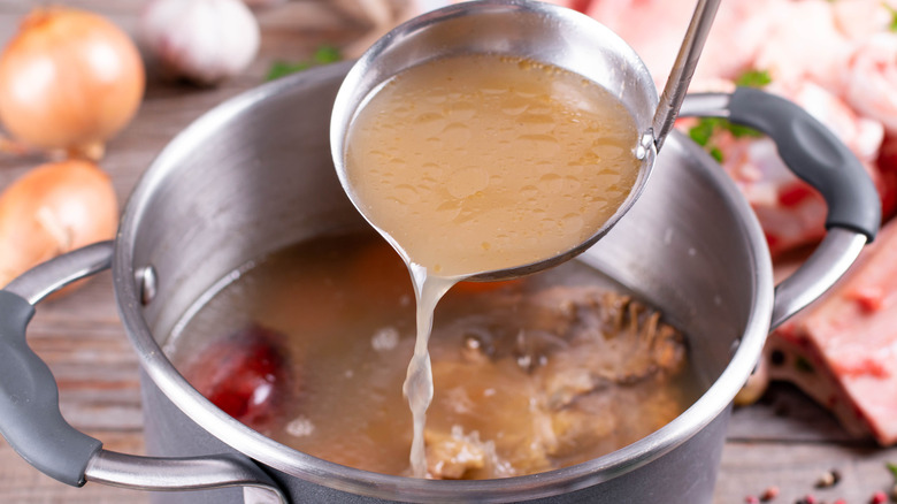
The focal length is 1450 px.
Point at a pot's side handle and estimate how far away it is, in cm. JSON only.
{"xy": [813, 170], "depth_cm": 54.0}
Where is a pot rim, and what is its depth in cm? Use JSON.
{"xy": [415, 486], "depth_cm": 43.0}
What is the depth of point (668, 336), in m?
0.59
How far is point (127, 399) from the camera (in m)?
0.65
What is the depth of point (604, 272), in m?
0.64
